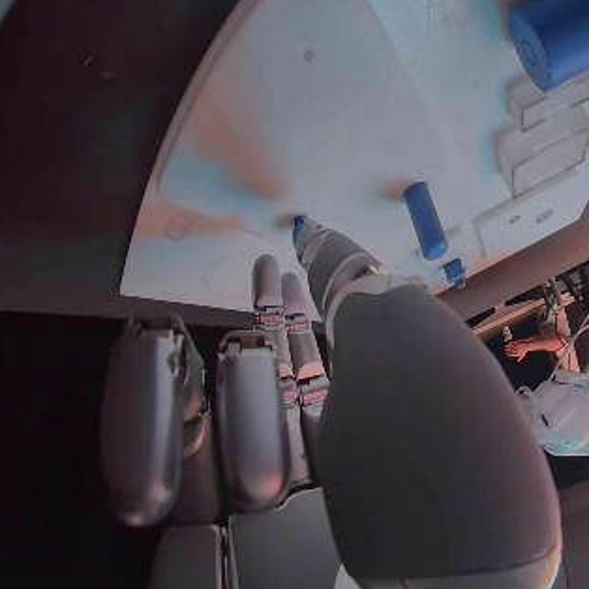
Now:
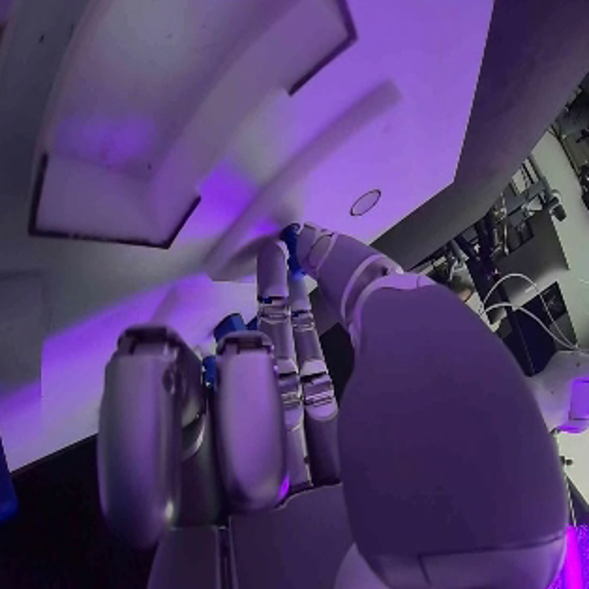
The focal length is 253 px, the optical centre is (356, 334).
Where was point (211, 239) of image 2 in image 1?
[492, 206]
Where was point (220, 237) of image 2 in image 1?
[494, 207]
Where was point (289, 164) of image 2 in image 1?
[534, 187]
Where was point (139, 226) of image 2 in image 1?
[517, 186]
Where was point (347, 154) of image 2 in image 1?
[551, 190]
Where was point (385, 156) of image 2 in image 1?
[559, 195]
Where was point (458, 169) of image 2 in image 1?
[584, 211]
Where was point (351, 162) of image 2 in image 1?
[550, 194]
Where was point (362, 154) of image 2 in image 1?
[554, 191]
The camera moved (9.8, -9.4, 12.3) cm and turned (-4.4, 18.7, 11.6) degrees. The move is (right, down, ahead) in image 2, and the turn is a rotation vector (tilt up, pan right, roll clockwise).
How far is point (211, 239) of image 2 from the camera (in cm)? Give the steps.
In image 1: (492, 206)
Lens distortion: too large to triangulate
Depth by eye ≈ 9.9 cm
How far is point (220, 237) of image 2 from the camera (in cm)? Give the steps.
In image 1: (494, 207)
Lens distortion: too large to triangulate
Depth by eye ≈ 10.2 cm
